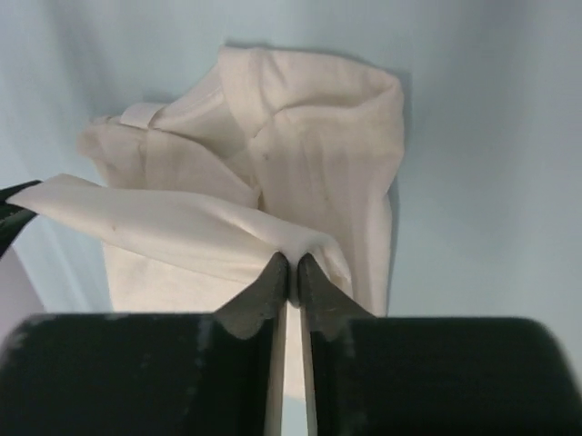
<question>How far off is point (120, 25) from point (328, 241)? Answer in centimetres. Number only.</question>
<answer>21.2</answer>
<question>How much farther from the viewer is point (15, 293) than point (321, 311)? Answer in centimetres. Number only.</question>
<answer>62.6</answer>
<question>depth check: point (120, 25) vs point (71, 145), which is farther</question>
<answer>point (71, 145)</answer>
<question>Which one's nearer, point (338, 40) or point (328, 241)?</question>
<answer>point (328, 241)</answer>
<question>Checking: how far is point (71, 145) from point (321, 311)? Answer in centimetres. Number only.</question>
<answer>37.4</answer>
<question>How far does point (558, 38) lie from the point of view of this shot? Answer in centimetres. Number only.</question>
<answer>12.3</answer>
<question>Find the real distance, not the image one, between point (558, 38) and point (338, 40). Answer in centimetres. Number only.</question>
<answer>8.5</answer>
